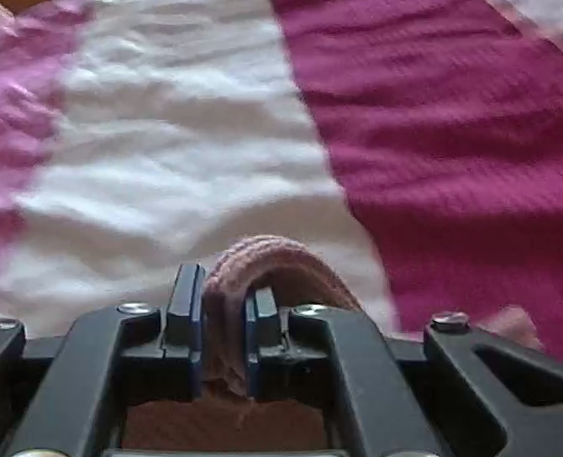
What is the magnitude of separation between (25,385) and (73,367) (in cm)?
1.2

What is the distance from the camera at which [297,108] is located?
1.646 ft

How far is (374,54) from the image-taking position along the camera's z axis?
1.713 ft

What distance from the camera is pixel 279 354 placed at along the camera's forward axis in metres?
0.103

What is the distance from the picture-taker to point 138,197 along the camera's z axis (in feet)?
1.648

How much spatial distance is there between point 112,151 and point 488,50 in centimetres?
36.7

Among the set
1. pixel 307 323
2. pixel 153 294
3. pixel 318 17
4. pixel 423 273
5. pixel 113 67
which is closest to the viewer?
pixel 307 323

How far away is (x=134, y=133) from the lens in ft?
2.004

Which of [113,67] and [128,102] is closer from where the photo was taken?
[128,102]

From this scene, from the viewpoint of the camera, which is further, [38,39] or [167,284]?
[38,39]

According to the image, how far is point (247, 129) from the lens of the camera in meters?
0.517

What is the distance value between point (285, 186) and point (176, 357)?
0.315m

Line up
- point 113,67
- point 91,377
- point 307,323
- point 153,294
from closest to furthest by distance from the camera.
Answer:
point 91,377 → point 307,323 → point 153,294 → point 113,67

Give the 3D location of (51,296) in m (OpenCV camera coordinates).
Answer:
(-0.164, 0.053, 0.432)

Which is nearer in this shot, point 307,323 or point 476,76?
point 307,323

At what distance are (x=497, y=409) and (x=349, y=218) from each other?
0.954 ft

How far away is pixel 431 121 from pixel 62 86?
1.815 feet

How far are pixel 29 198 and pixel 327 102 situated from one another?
306 millimetres

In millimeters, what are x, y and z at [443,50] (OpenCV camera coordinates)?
(131, -138, 476)

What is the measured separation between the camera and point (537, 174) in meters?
0.330

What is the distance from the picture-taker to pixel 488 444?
0.070 metres

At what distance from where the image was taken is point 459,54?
464 millimetres

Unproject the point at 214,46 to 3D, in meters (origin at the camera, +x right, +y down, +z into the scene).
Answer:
(-0.075, -0.206, 0.690)
